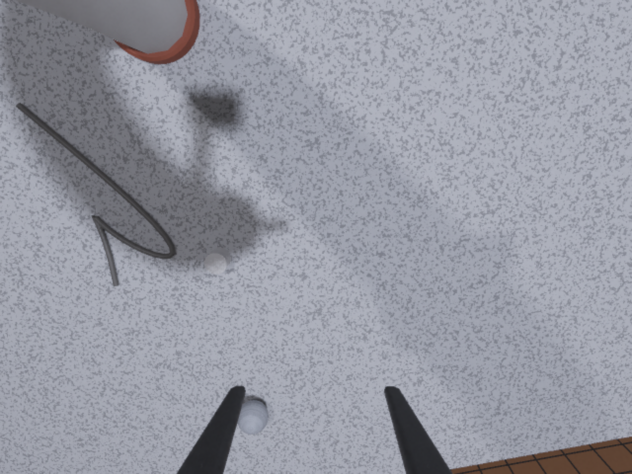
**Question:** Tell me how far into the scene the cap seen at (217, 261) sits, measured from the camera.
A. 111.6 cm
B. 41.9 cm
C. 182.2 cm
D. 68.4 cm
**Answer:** B

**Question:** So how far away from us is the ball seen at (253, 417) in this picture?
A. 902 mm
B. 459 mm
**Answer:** B

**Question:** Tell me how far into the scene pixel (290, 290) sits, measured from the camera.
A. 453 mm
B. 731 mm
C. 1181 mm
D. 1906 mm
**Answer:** A

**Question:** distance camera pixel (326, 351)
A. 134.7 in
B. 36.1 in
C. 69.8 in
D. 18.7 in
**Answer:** D

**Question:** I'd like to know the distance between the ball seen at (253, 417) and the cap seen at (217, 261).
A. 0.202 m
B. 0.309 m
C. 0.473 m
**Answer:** A

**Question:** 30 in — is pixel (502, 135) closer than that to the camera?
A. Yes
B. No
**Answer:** A

